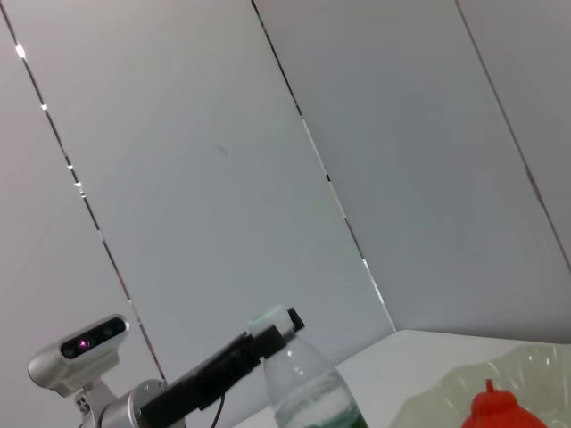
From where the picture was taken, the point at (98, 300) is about 79.8 centimetres away.
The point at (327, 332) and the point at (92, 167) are 46.9 centimetres apart.
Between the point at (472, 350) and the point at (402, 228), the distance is 21.1 centimetres.
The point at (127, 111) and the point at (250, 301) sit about 35.9 centimetres from each other.
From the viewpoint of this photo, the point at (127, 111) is 84.0 centimetres away.
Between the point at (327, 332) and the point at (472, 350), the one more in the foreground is the point at (472, 350).
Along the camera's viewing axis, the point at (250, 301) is 88.6 centimetres out.
